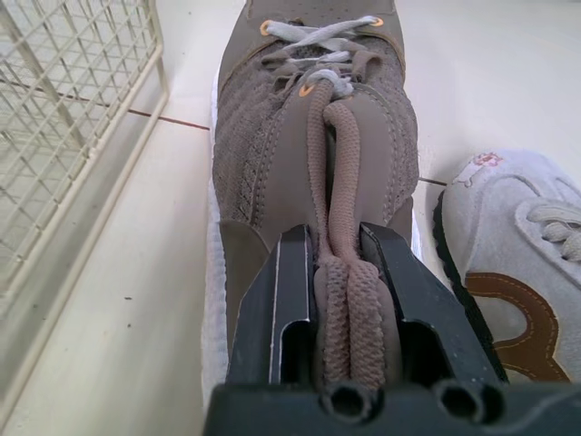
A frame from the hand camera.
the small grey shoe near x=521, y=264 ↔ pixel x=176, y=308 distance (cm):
16.0
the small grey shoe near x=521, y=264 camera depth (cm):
16.5
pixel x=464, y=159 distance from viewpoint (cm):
20.4
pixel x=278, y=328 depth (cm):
6.1
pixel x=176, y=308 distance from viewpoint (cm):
15.3
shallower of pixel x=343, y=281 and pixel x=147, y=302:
pixel x=343, y=281
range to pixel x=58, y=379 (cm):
13.5
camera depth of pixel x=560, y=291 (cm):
15.8
